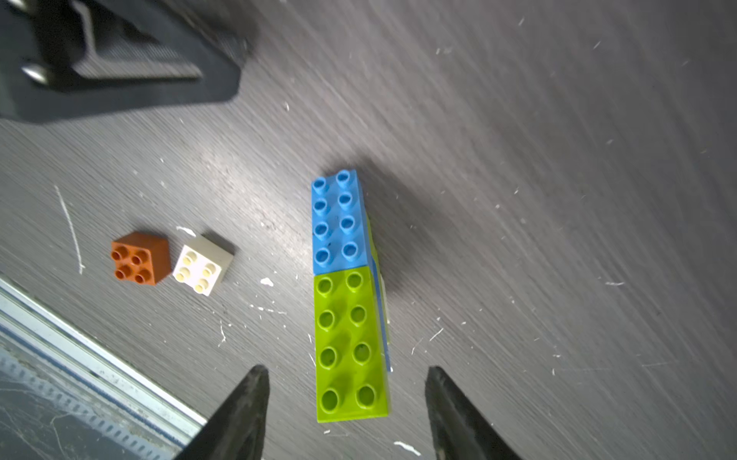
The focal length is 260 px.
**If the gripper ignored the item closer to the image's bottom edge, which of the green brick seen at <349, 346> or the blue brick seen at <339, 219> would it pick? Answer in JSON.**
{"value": "the blue brick"}

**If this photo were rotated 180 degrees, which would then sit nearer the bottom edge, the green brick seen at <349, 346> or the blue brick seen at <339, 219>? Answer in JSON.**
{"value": "the blue brick"}

